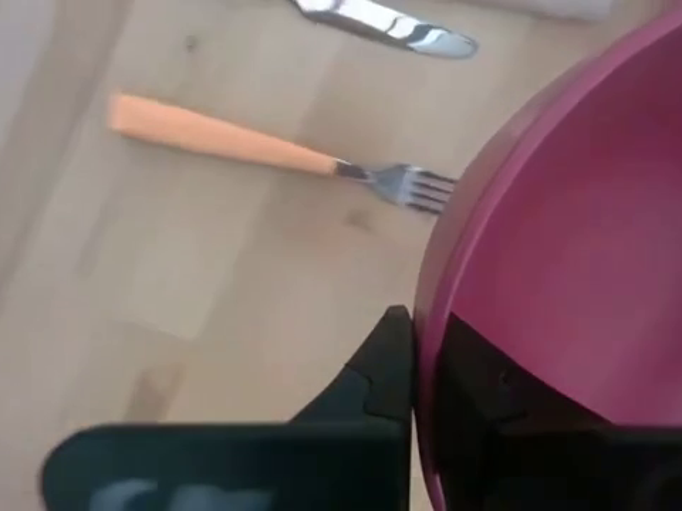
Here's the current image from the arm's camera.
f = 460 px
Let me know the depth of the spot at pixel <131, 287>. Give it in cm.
24.1cm
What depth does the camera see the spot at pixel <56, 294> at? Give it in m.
0.232m
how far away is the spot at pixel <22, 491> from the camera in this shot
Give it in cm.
25.1cm
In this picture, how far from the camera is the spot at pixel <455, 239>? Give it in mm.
86mm
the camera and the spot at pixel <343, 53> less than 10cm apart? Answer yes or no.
no
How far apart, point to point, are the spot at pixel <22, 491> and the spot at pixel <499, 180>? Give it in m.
0.295m
